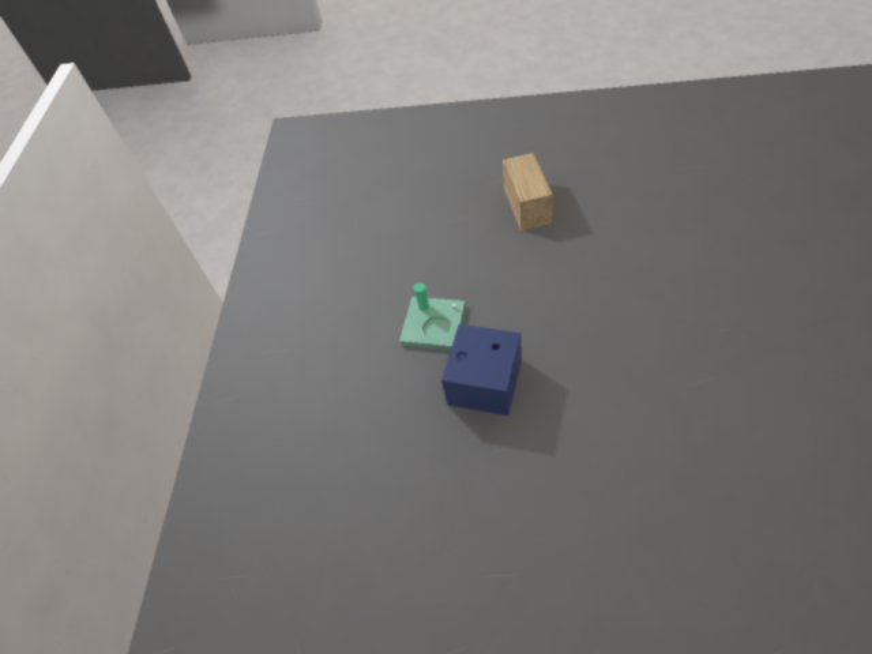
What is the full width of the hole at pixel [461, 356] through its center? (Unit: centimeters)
1.2 cm.
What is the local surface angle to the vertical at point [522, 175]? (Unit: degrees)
90°.
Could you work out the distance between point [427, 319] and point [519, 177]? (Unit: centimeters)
20.7 cm.
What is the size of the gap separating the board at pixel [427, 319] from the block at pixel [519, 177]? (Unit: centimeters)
12.7 cm.
